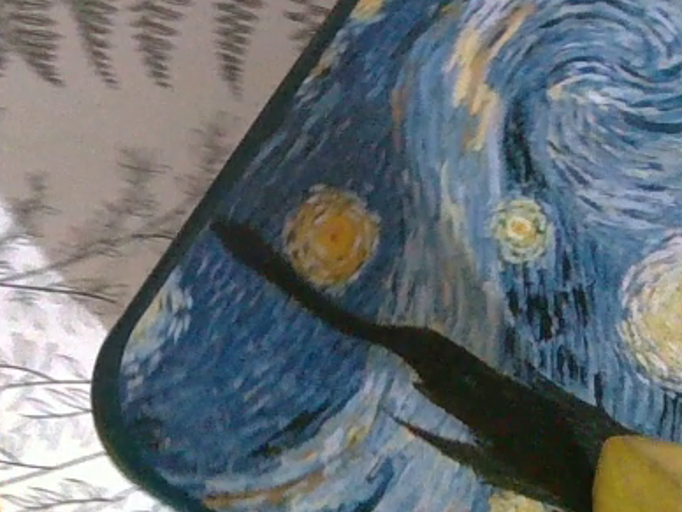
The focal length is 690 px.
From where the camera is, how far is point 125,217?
6.28 inches

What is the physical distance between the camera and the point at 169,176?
163mm

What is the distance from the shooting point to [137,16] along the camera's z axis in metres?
0.165

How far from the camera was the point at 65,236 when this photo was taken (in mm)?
156

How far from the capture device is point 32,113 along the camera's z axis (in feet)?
0.516

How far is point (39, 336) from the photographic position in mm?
153

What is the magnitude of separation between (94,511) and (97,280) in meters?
0.052

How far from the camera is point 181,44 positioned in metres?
0.166

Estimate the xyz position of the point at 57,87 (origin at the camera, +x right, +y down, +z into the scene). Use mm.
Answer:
(-69, -41, 159)

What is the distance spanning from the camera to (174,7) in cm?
16.7

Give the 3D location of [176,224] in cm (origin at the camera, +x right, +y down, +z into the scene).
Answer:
(-4.0, -0.8, 16.2)

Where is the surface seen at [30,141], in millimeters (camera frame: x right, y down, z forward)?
(-74, -27, 156)

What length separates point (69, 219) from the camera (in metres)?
0.157
